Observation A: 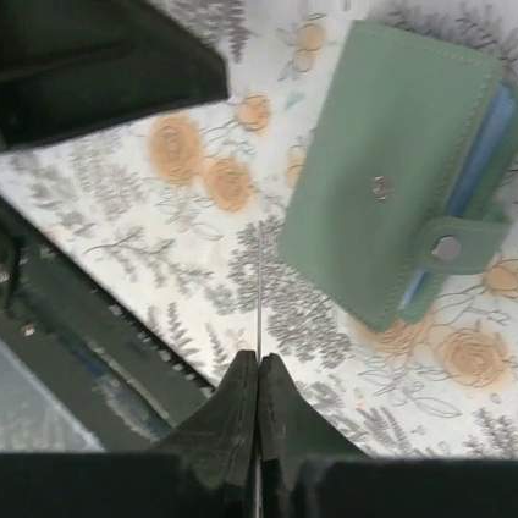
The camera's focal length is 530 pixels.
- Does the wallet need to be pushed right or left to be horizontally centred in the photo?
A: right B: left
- B
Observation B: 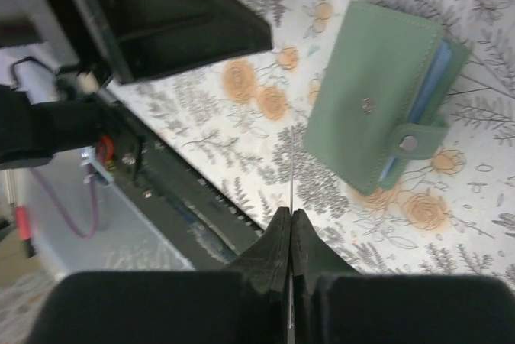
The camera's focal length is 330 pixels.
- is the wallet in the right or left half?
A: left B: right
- B
